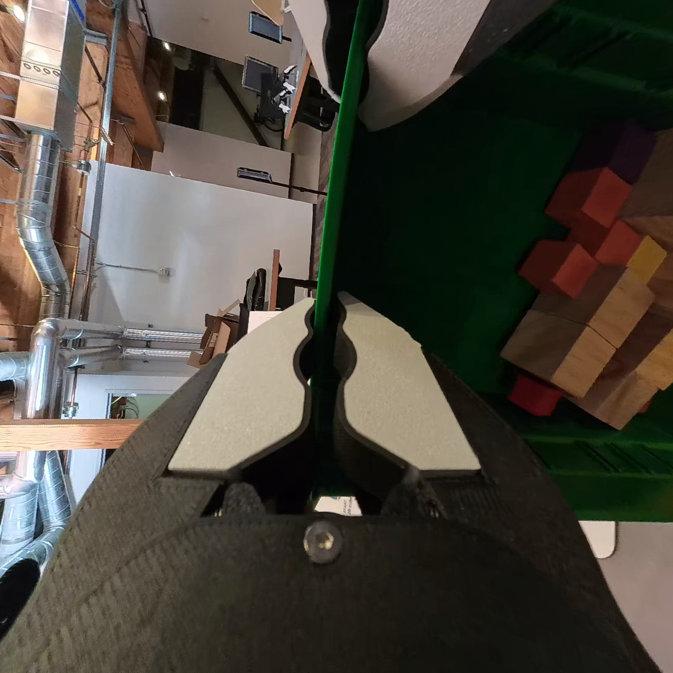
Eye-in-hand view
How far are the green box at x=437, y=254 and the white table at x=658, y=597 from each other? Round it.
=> Roughly 44 cm
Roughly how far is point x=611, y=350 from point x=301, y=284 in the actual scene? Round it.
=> Roughly 193 cm
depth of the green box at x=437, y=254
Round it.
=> Roughly 19 cm
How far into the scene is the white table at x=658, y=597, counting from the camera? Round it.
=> Roughly 34 cm
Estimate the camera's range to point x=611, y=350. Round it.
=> Roughly 19 cm
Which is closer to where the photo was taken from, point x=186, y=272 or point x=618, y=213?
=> Point x=618, y=213
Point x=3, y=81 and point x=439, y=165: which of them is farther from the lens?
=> Point x=3, y=81
